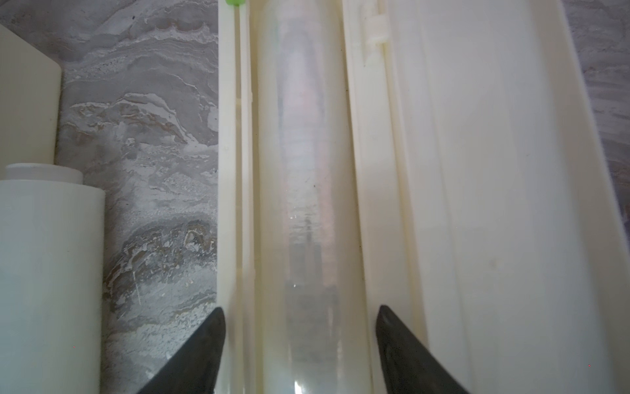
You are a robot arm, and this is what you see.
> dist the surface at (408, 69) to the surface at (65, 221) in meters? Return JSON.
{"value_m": 0.229}
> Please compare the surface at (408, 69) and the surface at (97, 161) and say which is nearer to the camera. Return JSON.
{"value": "surface at (408, 69)"}
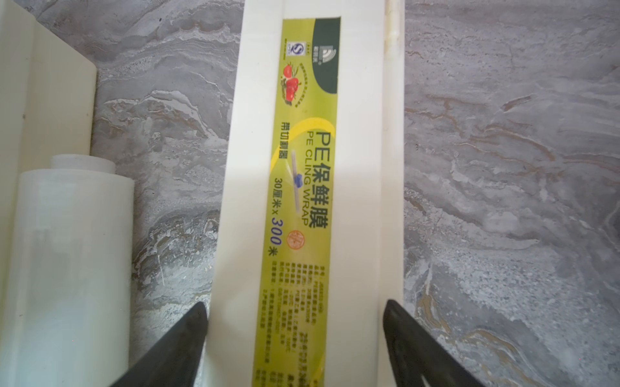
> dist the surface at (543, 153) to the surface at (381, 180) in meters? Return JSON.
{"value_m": 0.177}
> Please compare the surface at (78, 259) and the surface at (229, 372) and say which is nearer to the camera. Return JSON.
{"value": "surface at (229, 372)"}
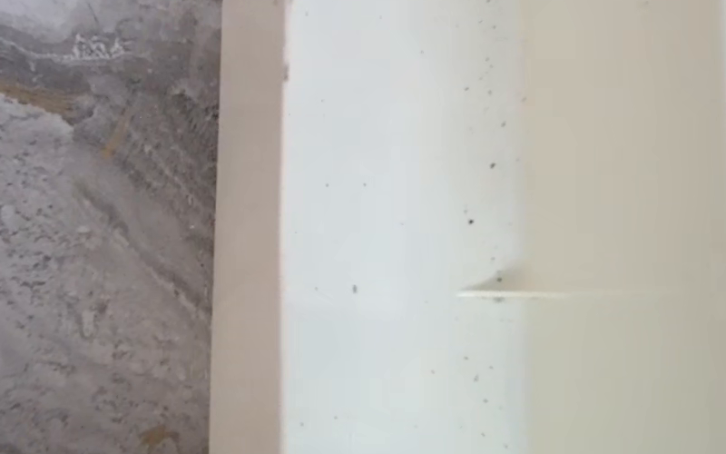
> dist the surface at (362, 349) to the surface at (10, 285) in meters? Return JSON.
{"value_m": 0.086}
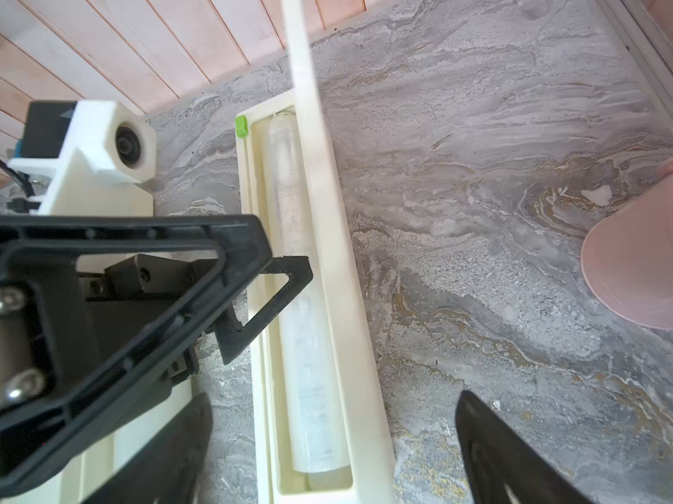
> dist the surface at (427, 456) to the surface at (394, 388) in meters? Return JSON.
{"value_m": 0.055}
